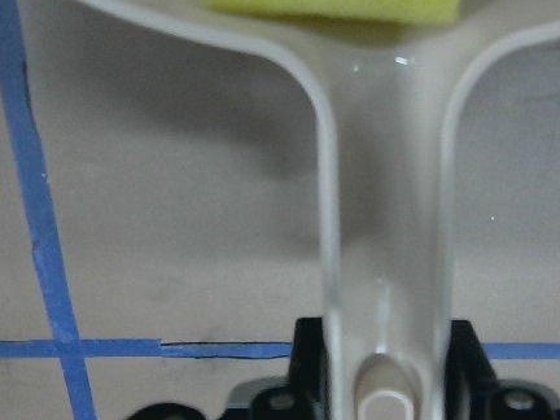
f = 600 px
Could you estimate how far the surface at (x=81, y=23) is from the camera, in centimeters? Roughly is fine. Roughly 19 centimeters.
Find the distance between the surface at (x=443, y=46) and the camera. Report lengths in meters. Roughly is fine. Somewhere near 0.15 meters.
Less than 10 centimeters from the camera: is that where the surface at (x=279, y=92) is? No
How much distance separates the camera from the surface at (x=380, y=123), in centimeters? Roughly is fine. About 16 centimeters.
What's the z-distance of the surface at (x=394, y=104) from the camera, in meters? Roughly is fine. Estimated at 0.16 meters.
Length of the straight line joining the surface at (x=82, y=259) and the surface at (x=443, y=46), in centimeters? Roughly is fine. Roughly 15 centimeters.
